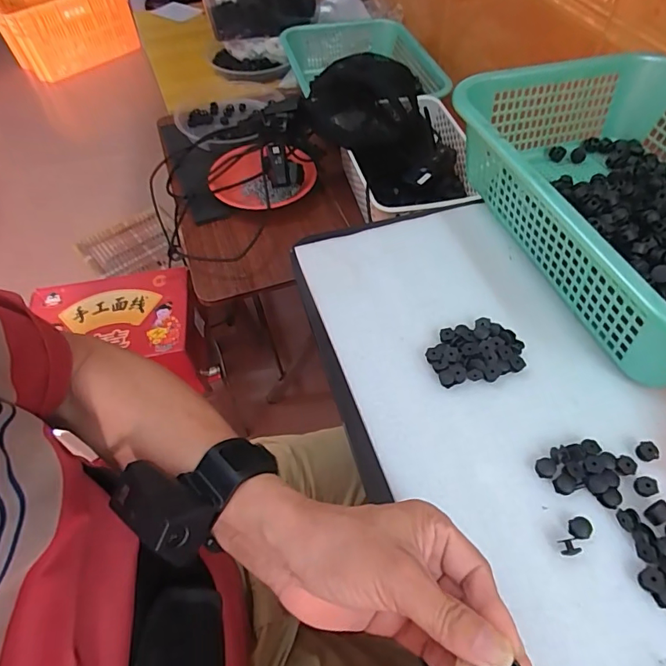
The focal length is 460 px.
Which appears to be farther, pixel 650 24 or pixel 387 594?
pixel 650 24

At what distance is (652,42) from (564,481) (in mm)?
584

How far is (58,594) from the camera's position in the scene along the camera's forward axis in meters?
0.261

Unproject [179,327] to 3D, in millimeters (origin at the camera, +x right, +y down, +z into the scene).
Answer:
(-261, -10, 795)

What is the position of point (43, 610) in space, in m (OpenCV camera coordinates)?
(-0.156, 0.151, 0.255)

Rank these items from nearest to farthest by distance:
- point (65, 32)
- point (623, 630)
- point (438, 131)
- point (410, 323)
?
1. point (623, 630)
2. point (410, 323)
3. point (438, 131)
4. point (65, 32)

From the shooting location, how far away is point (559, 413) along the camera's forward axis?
14.08 inches

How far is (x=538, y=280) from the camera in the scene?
43.6cm

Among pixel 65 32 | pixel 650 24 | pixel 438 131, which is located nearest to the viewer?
pixel 650 24

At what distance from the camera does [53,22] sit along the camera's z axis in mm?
1932

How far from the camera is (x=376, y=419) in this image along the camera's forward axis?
0.363 metres

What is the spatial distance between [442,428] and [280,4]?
48.24 inches

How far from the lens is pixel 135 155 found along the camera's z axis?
1.766 metres

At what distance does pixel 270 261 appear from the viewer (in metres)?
0.770

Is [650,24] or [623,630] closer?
[623,630]

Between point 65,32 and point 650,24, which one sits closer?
point 650,24

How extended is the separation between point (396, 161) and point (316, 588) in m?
0.698

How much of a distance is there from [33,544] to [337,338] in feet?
0.836

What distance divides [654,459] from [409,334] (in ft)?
0.675

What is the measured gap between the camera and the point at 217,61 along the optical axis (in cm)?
112.4

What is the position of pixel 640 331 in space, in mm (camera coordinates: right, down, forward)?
(226, -1, 329)

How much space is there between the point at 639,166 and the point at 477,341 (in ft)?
1.094

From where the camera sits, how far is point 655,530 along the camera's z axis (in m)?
0.300
